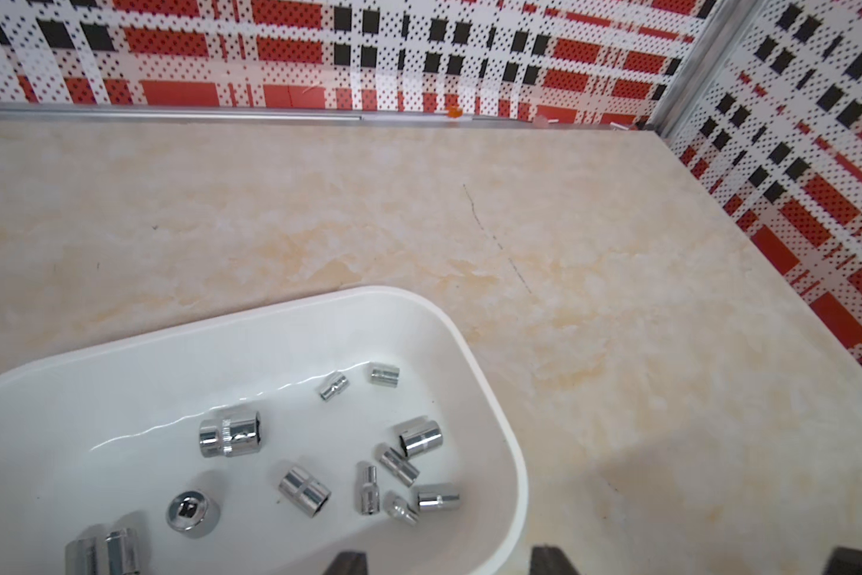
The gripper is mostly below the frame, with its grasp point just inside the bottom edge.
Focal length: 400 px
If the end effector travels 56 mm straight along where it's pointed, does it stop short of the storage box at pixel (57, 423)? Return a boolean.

true

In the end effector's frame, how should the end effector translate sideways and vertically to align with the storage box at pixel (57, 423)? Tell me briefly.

It's 196 mm to the left and 36 mm down.

